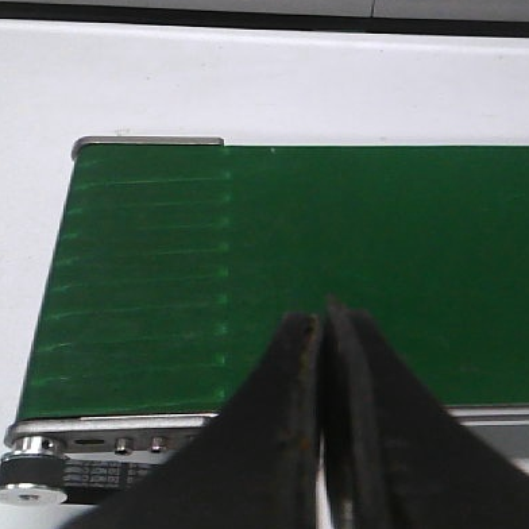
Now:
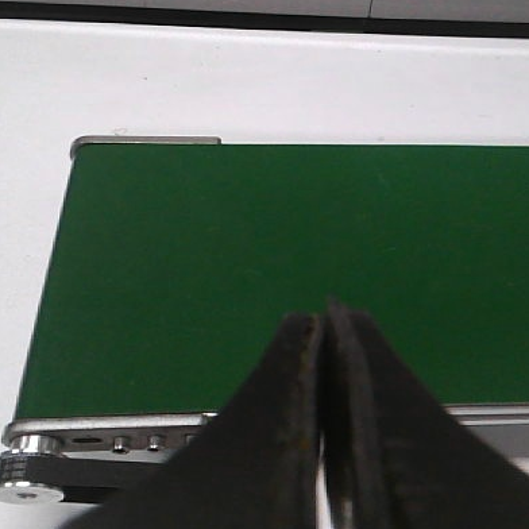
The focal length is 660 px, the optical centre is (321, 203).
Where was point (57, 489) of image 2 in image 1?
[60, 490]
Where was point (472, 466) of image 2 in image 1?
on the gripper
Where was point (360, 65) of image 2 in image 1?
[363, 65]
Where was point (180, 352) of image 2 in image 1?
[182, 354]
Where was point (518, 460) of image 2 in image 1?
[519, 461]
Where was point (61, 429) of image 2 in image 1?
[63, 431]
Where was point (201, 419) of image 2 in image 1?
[203, 420]
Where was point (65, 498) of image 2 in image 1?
[67, 500]
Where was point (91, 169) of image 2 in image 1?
[93, 170]
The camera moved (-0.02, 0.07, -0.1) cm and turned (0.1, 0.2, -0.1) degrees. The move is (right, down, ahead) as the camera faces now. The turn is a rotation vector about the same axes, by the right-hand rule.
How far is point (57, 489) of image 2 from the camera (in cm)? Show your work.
Same point in image 1: (60, 490)
Lens distortion: small
With the camera's turn undone = (60, 490) rotated by (-0.1, -0.2, 0.1) degrees = (57, 491)
Shift in y = 491 − 489 = 2 px, too small to triangulate
Depth ≈ 25.6 cm
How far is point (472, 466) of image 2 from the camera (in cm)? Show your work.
Same point in image 1: it moves with the camera, so can't triangulate
Depth ≈ 7.0 cm
